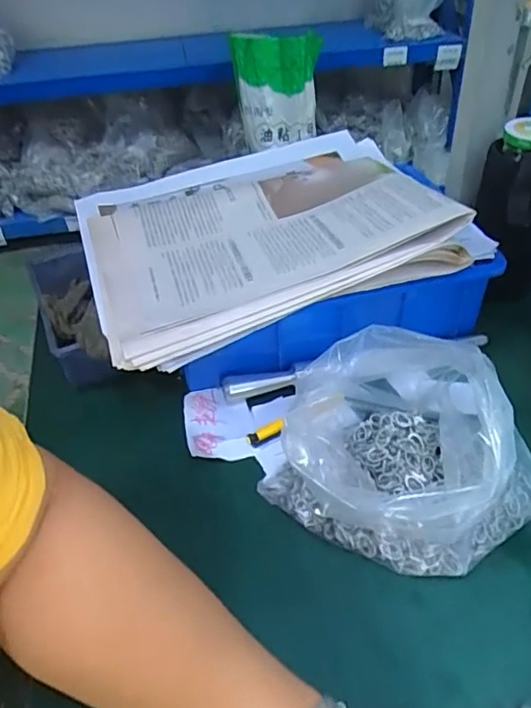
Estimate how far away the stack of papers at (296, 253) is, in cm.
49.6
